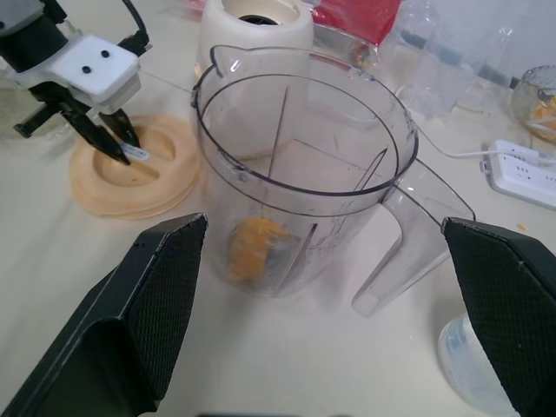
(1) The spot at pixel (460, 149) vs the spot at pixel (189, 201): is the first one nearer the camera? Format: JSON
Solution: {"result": false}
(2) Which sits in front relative to the camera, the spot at pixel (238, 334) or the spot at pixel (163, 180)? Format: JSON
Solution: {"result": "spot at pixel (238, 334)"}
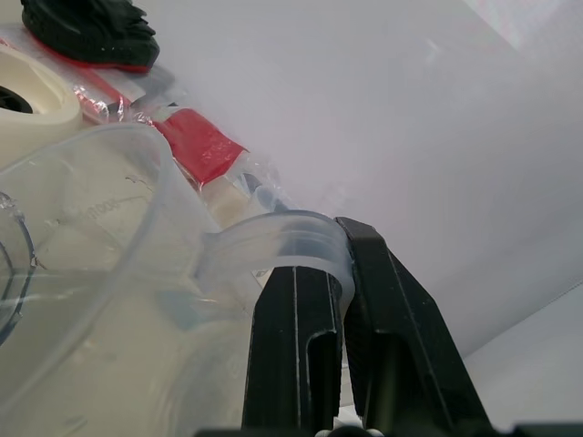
(3) Which sits in front relative to the camera, the spot at pixel (366, 307) or the spot at pixel (153, 106)? Format: JSON
Solution: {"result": "spot at pixel (366, 307)"}
